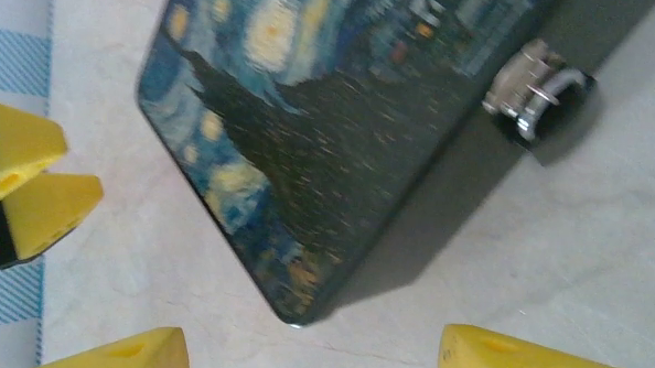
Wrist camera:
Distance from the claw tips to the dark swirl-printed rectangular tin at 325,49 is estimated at 4.2 inches.
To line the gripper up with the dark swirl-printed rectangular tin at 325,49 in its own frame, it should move 0.2 inches right and 1.9 inches up.
